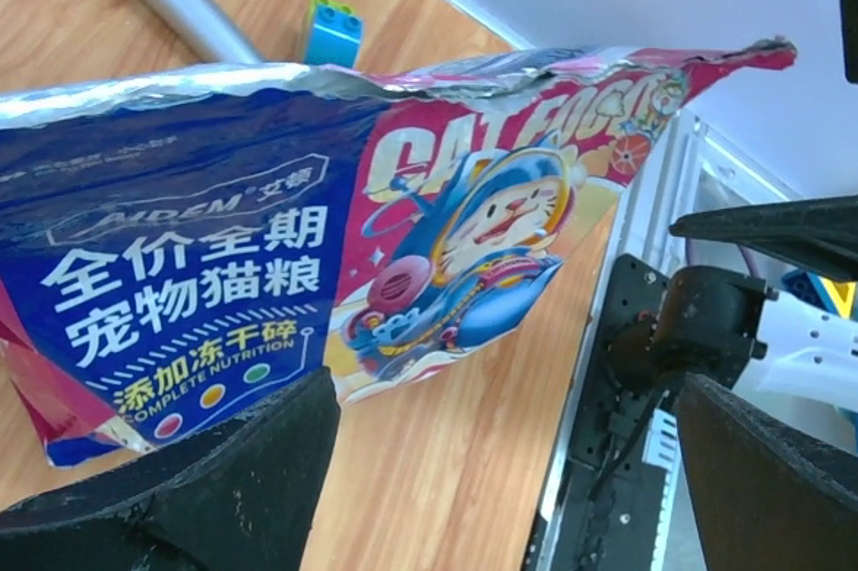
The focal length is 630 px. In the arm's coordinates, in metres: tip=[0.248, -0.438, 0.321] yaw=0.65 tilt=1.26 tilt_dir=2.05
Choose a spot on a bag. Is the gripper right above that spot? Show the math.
Bag: at (246, 234)
Spot straight below the gripper: (283, 469)
Gap right in the picture ≈ -0.056 m
Gap up in the picture ≈ 0.057 m
Picture right, in the arm's axes = (cos(yaw), sin(yaw)) = (cos(0.65), sin(0.65)) = (0.796, 0.605)
Picture up, in the arm's axes = (-sin(yaw), cos(yaw)) = (-0.605, 0.796)
Move = gap right × picture right + gap up × picture up = -0.056 × (0.796, 0.605) + 0.057 × (-0.605, 0.796) = (-0.079, 0.011) m
Goal = tip + move = (0.248, -0.438) + (-0.079, 0.011) = (0.169, -0.427) m
Length of the move = √((-0.079)² + 0.011²) = 0.080 m
Lined up (within 0.02 m)? 0.080 ≥ 0.02, so no
